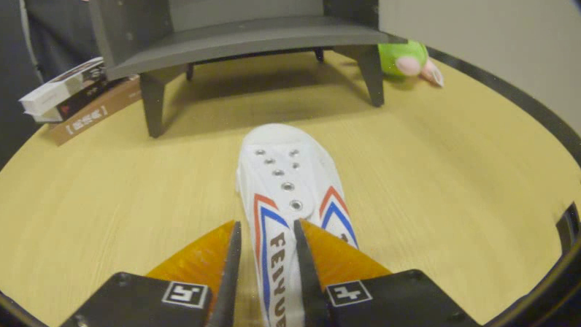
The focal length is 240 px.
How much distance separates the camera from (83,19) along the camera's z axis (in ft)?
1.269

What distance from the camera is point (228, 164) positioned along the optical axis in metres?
0.272

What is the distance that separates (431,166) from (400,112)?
0.136m

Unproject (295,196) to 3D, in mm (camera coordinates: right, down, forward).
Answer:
(5, 29, 180)

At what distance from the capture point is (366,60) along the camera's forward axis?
1.035 feet

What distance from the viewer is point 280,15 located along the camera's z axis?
392 millimetres

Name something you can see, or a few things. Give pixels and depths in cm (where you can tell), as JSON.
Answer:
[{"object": "wooden floor", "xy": [444, 179], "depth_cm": 24.1}, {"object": "white shoe", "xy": [291, 186]}]

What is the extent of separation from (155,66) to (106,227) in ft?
0.692

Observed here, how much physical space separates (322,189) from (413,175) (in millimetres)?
130

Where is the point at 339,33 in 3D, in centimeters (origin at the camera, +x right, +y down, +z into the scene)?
(6.2, -16.9, 23.4)

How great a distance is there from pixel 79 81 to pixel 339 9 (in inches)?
20.26

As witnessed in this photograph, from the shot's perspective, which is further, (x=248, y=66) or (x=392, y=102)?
(x=248, y=66)

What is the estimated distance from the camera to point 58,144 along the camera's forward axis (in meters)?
0.297

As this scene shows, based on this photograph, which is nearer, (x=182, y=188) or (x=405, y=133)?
(x=182, y=188)

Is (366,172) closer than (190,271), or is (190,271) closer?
(190,271)

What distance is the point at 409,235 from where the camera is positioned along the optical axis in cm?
19.4

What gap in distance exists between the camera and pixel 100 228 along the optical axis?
0.630 feet

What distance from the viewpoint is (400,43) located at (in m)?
0.247
